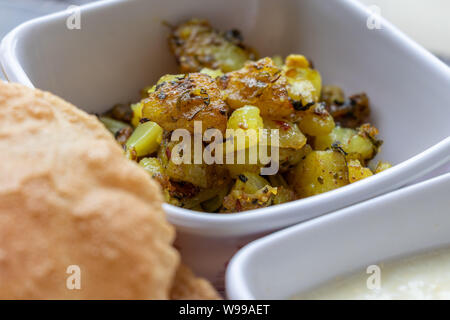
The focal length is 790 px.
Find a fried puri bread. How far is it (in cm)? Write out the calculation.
Location: (191, 286)
Edge pixels: (175, 280), (220, 298)
Span in the image = √((220 − 175)² + (298 − 280)²) = 48 px
True span ≈ 1.3 cm
Distance from the camera = focal length × true span ÷ span in the image = 790 × 1.3 ÷ 48 = 21.4 cm
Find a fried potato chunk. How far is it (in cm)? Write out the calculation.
Location: (186, 104)
Edge pixels: (143, 103), (225, 104)
Span in the image = √((225 − 143)² + (104 − 103)²) = 82 px
True span ≈ 2.5 cm
Distance from the camera = focal length × true span ÷ span in the image = 790 × 2.5 ÷ 82 = 24.1 cm
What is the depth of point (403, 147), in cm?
28.3
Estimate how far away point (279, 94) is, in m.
0.247
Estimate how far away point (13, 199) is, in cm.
19.3
